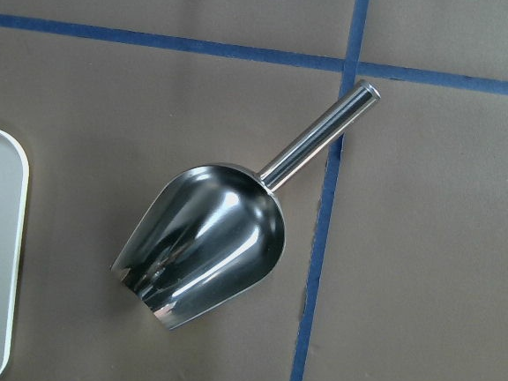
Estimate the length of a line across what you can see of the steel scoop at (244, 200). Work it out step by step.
Real size ≈ 23.3 cm
Edges: (143, 301), (366, 82)
Apparent size = √((366 − 143)² + (301 − 82)²) = 313 px
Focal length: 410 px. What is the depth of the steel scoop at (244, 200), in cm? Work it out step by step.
Depth = focal length × real size ÷ apparent size = 410 × 23.3 ÷ 313 = 30.5 cm
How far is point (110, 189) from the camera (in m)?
0.34
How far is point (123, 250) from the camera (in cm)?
32.3
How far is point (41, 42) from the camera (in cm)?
33.0
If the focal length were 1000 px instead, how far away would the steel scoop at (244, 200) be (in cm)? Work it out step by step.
Depth = focal length × real size ÷ apparent size = 1000 × 23.3 ÷ 313 = 74.4 cm
